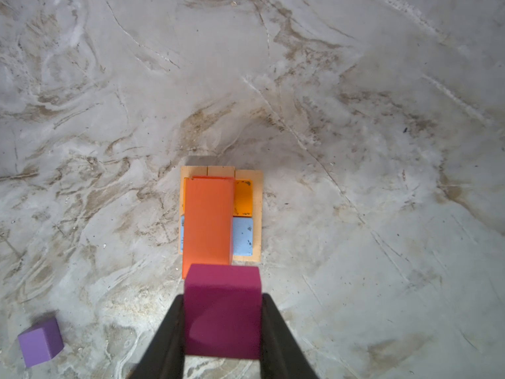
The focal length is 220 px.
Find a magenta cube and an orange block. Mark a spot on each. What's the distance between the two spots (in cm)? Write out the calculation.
Magenta cube: pixel (222, 289), depth ≈ 8.5 cm
Orange block: pixel (208, 191), depth ≈ 13.5 cm
Offset in the image plane ≈ 3.3 cm
Depth offset = 13.5 − 8.5 = 5.0 cm
Total distance = √(offset in the image plane² + depth offset²) = √(3.3² + 5.0²) = 6.0 cm
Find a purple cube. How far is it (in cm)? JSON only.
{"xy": [39, 341], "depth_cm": 21.1}
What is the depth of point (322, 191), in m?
0.20
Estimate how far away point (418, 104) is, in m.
0.20
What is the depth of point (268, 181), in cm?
20.8
